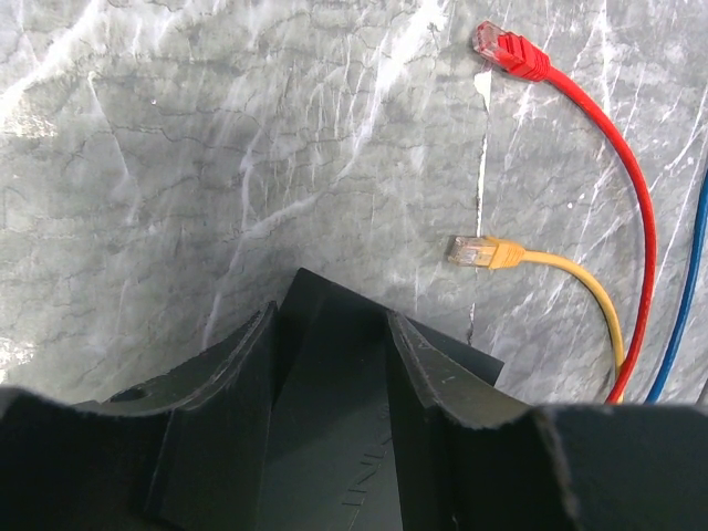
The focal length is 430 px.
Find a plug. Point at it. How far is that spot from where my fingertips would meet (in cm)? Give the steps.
Where the fingertips would meet: pixel (335, 319), depth ~ 14.9 cm
Plug: pixel (500, 47), depth ~ 17.9 cm
Forward = object depth - fingertip depth = 17.9 - 14.9 = 3.0 cm
Right of the fingertips ~ 6.8 cm
Down from the fingertips ~ -11.0 cm
Total distance = sqrt(forward**2 + right**2 + down**2) = sqrt(3.0**2 + 6.8**2 + (-11.0)**2) = 13.3 cm
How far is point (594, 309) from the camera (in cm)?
26.7
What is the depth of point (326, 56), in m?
0.148
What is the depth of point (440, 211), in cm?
18.8
